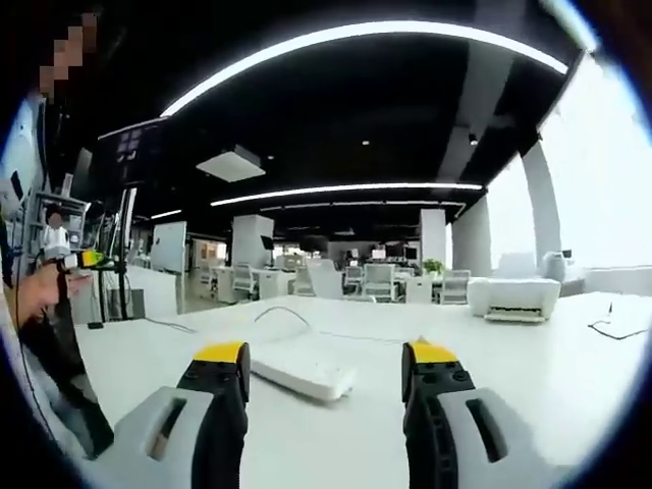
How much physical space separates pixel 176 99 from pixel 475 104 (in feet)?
11.050

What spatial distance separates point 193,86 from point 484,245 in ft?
18.594

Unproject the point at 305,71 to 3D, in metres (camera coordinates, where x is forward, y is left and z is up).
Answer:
(1.680, 0.214, 1.844)

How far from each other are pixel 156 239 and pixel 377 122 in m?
3.424

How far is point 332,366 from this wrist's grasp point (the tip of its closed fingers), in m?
0.217

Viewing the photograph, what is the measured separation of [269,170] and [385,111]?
2585mm

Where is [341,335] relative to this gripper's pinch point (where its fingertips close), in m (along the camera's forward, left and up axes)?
(0.442, -0.034, -0.193)

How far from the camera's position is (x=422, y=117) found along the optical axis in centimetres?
222.0

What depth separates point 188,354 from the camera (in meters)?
0.335

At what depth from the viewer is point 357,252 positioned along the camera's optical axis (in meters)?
5.279

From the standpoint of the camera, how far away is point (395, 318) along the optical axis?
2.505ft

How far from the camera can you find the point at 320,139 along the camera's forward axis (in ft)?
9.827

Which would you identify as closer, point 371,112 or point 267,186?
point 371,112

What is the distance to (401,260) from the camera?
16.781 feet

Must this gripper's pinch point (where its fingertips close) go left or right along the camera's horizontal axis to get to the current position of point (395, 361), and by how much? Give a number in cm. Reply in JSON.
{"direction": "right", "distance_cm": 13.7}

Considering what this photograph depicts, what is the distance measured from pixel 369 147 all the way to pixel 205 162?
2702 millimetres

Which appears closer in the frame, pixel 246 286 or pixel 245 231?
pixel 246 286

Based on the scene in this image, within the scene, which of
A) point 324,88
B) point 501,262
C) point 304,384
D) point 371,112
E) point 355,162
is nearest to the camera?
point 304,384

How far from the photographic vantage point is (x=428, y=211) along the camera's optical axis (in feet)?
17.437

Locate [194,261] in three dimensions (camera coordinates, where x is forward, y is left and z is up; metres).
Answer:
(4.577, 3.239, -0.332)

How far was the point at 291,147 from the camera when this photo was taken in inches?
126.36

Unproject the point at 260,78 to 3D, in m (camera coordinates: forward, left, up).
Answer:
(1.717, 0.710, 1.838)

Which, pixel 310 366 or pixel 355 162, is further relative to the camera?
pixel 355 162

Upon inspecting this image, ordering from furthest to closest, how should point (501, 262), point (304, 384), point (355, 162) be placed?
point (355, 162)
point (501, 262)
point (304, 384)

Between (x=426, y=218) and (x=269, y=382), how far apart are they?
19.145ft

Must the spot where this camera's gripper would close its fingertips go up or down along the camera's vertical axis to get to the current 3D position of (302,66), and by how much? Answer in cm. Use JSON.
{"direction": "up", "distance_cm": 190.9}

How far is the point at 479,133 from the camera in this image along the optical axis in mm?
2178
